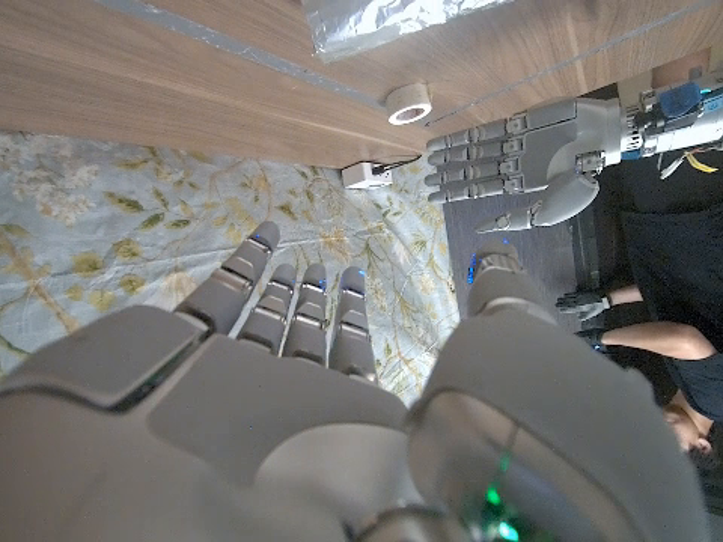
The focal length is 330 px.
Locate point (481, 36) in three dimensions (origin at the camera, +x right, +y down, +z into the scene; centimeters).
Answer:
(14.2, -26.0, 42.6)

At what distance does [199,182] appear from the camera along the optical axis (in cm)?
53.4

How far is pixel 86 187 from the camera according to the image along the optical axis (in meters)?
0.410

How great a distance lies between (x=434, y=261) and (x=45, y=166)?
3.238ft

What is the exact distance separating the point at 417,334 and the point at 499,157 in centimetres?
56.6

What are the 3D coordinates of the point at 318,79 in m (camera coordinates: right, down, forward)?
(-0.056, -0.223, 0.426)

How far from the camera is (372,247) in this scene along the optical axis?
34.09 inches

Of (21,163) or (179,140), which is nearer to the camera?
(21,163)

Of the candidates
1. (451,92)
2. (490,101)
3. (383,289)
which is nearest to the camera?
(451,92)

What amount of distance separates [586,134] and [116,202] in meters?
0.577

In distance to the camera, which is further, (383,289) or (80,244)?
(383,289)

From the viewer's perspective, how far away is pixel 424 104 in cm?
51.3

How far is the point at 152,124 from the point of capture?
0.435m

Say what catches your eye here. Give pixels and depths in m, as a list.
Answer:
- tape roll (411,104): 0.507 m

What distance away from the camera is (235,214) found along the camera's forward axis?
56.8cm

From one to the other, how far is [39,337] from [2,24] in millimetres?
286

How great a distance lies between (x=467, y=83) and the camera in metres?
0.548

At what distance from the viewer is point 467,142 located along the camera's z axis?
435 mm
